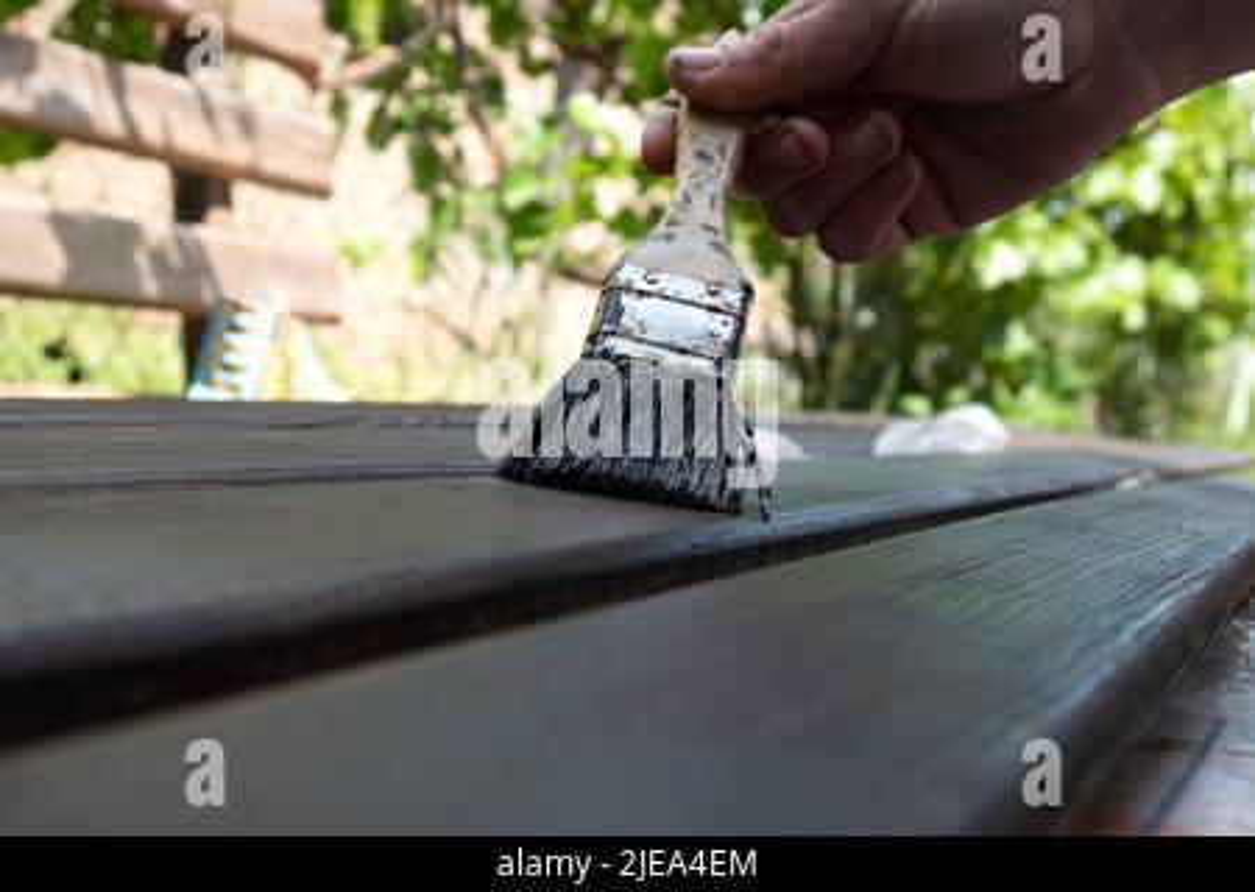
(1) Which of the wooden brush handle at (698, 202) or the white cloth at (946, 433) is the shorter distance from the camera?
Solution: The wooden brush handle
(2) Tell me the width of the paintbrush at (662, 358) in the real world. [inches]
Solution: About 2 in
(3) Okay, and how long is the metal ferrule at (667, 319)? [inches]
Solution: About 2 in
